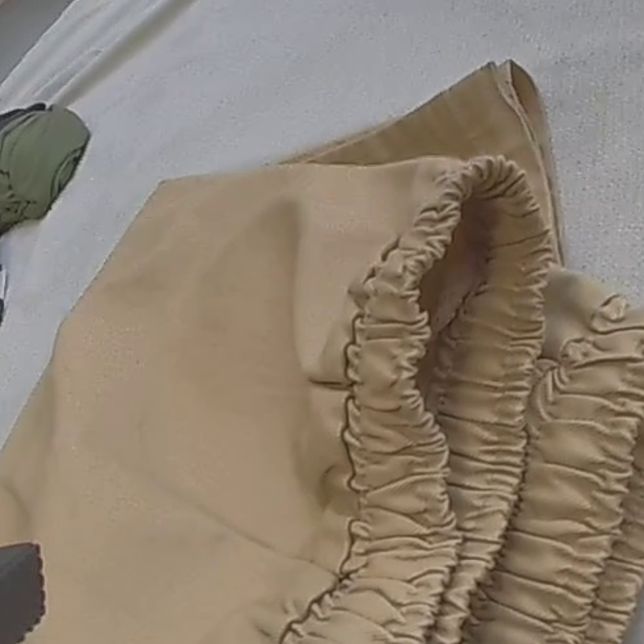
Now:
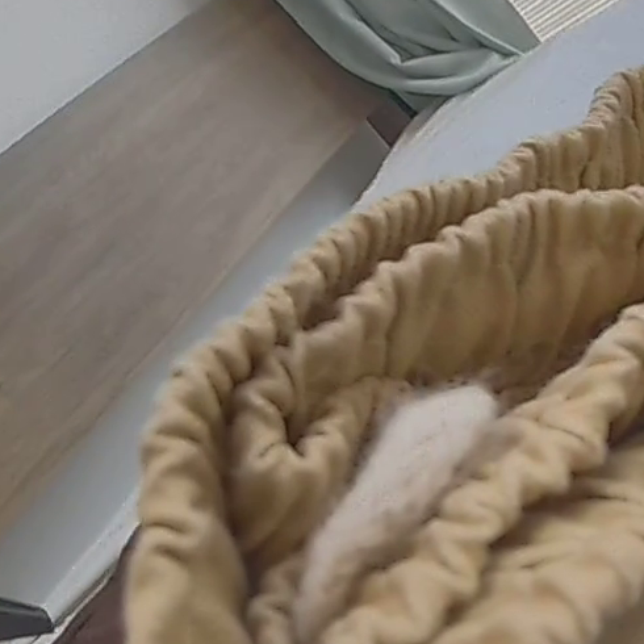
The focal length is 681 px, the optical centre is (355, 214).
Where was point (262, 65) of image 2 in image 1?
out of view
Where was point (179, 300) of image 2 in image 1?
out of view
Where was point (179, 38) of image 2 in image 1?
out of view
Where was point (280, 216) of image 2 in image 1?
out of view
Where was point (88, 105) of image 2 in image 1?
out of view
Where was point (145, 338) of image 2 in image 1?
out of view
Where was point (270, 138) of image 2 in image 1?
out of view
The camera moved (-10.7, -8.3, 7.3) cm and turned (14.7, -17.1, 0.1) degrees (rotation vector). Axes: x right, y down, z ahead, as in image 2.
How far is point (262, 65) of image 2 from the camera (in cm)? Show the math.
Same point in image 1: out of view, so can't triangulate
Depth by eye ≈ 132.1 cm
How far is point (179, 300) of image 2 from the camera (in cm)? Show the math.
Same point in image 1: out of view, so can't triangulate
Depth by eye ≈ 106.8 cm
